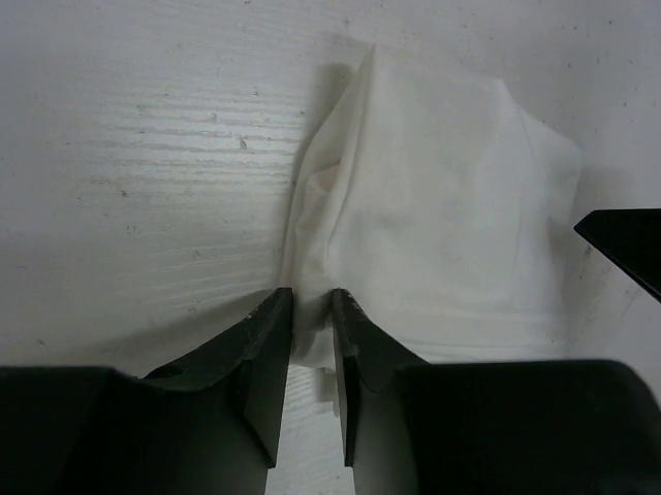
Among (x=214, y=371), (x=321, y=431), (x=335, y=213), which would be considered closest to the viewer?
(x=214, y=371)

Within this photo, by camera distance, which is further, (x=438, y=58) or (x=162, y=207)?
(x=438, y=58)

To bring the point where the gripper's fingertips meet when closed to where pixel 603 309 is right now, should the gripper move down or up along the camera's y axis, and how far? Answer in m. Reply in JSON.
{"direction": "down", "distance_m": 0.024}

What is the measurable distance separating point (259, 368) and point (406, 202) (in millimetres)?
101

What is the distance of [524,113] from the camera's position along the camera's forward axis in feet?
0.712

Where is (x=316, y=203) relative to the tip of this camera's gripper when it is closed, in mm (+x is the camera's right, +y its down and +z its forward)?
(2, -35, 1)

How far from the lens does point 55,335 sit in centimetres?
11.9

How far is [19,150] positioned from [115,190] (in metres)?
0.026

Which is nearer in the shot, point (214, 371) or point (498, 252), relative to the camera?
point (214, 371)

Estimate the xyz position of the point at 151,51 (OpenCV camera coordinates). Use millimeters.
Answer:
(-54, -64, 126)

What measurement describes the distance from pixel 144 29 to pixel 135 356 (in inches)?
4.10

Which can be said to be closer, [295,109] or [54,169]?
[54,169]

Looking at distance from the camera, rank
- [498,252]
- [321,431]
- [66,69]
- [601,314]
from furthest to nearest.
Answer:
[601,314], [498,252], [321,431], [66,69]

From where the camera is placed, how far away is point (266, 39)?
0.474 ft

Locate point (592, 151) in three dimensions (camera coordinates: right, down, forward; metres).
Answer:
(0.177, -0.067, 0.261)

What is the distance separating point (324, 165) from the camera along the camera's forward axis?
0.155 metres

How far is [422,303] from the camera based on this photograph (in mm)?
185

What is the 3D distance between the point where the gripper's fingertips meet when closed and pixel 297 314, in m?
0.008

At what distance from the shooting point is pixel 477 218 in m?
0.190

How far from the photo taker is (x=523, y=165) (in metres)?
0.204

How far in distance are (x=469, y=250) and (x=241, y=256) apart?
10.9cm

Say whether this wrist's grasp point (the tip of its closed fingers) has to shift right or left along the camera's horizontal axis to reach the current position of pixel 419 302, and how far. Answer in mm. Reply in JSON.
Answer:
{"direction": "right", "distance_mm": 49}

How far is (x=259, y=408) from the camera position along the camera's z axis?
102mm

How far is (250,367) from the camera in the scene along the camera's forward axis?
0.085 meters

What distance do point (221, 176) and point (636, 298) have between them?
33.5 cm

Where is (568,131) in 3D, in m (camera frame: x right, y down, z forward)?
(0.151, -0.075, 0.245)
